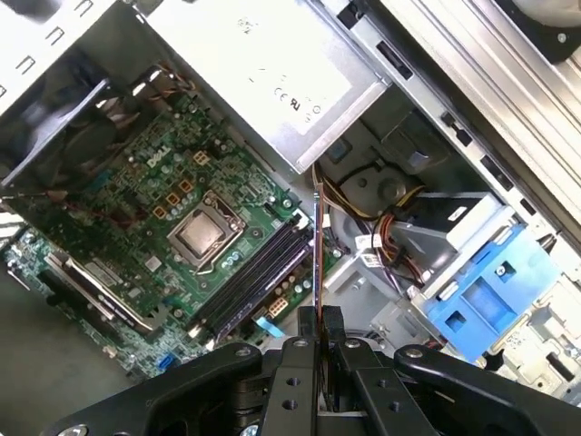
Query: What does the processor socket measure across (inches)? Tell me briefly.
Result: 1.9 inches
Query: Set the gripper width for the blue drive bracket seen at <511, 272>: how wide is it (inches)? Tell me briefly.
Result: That'd be about 1.8 inches.
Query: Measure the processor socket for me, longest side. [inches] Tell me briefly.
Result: About 2.7 inches, I think.
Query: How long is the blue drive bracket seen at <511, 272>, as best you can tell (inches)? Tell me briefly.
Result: That's around 3.2 inches.
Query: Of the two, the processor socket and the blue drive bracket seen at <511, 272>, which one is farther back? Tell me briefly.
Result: I'd go with the processor socket.
